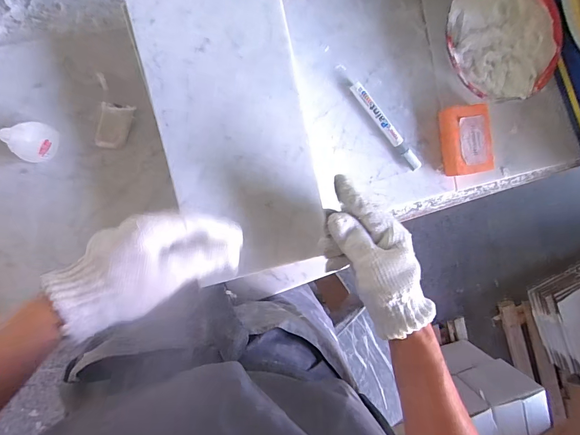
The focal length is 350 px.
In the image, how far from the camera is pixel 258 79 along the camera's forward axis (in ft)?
1.18

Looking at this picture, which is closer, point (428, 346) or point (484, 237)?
point (428, 346)

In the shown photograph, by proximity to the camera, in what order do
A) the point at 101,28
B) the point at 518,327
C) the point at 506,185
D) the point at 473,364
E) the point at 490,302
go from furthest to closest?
1. the point at 490,302
2. the point at 518,327
3. the point at 473,364
4. the point at 506,185
5. the point at 101,28

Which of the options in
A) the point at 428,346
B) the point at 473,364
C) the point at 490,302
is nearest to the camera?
the point at 428,346

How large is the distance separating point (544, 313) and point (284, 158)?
4.786 ft

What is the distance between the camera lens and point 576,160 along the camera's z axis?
0.55 meters

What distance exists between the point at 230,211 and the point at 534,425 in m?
1.12

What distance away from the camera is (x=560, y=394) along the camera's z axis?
141.6 cm

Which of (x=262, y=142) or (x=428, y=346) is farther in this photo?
(x=262, y=142)

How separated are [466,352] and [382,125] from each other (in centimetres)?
111.1

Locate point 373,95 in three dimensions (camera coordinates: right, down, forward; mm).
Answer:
(117, -170, 479)

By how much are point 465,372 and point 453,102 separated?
3.608 ft

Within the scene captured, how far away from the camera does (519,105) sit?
49.6 centimetres

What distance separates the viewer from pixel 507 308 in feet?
4.58

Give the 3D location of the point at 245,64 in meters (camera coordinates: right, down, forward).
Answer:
(-0.045, -0.158, 0.358)

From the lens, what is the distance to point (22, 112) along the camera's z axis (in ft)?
1.35

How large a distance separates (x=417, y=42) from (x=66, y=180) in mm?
496

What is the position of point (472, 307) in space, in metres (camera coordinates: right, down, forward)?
(0.779, 0.381, 1.461)

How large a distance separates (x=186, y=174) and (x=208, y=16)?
16.2 cm

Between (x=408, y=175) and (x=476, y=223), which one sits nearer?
(x=408, y=175)

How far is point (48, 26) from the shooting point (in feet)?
1.37

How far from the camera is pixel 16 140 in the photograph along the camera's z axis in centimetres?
35.4

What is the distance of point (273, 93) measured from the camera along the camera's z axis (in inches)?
14.31
